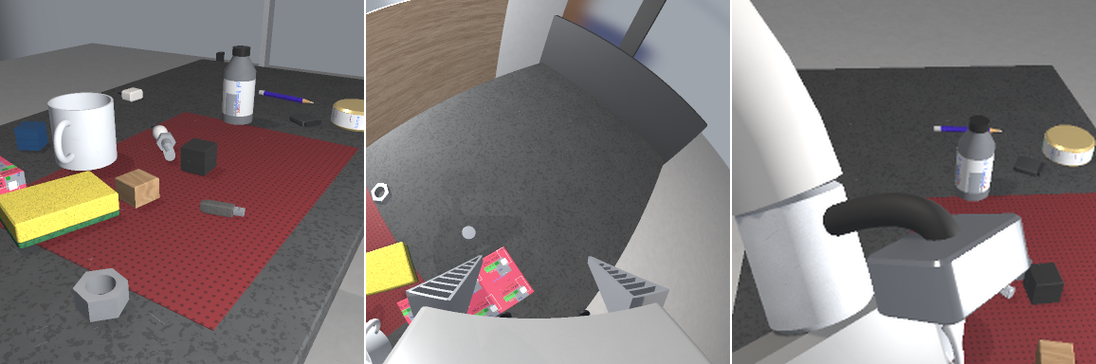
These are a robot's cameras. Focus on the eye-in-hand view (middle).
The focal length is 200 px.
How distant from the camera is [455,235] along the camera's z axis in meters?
0.331

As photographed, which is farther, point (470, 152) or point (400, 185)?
point (470, 152)

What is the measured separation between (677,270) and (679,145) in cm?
147.8

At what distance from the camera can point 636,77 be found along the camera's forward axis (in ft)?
1.760

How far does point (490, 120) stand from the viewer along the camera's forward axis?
48.4 centimetres

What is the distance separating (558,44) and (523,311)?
31.59 inches

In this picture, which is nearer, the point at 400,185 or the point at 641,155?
the point at 400,185

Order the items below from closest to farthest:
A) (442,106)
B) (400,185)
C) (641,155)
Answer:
(400,185) → (442,106) → (641,155)

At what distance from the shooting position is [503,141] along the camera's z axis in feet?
1.520

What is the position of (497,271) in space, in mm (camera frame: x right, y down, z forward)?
(-79, 145, 293)

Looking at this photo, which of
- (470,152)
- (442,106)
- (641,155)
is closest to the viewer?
(470,152)

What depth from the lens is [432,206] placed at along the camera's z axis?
0.340 m

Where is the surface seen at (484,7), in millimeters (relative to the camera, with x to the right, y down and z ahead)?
(-223, -683, 538)

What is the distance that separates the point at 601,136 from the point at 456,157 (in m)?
0.412

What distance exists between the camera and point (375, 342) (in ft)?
0.496

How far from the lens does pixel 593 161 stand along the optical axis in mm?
522

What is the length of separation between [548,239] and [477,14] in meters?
0.822

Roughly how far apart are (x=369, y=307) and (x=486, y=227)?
289mm

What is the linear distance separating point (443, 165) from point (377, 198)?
16.1cm

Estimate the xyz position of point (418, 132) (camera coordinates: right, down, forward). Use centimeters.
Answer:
(-30.9, -12.0, 40.1)

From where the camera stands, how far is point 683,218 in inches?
69.94

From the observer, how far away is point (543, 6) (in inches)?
46.14
